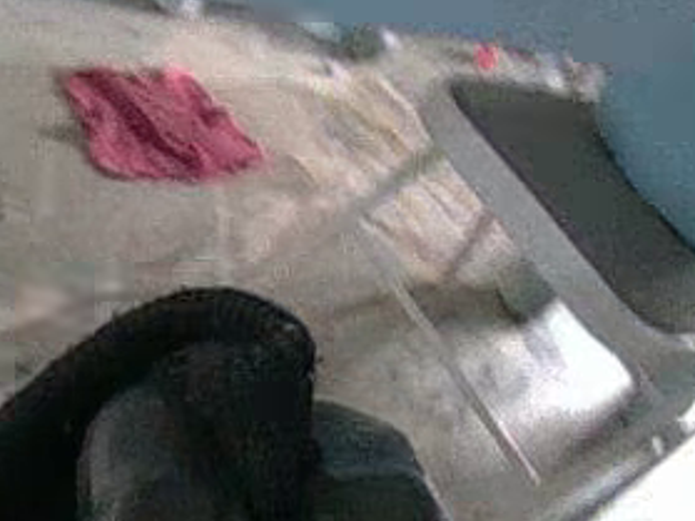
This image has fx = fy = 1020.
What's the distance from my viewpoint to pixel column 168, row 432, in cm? approx. 7.8 centimeters
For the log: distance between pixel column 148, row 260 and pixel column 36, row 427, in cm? approx. 113.8 centimeters
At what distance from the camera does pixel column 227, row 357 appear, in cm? approx. 8.5 centimeters
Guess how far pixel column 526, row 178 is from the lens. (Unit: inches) approx. 38.1 inches
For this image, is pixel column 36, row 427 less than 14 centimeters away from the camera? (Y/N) Y
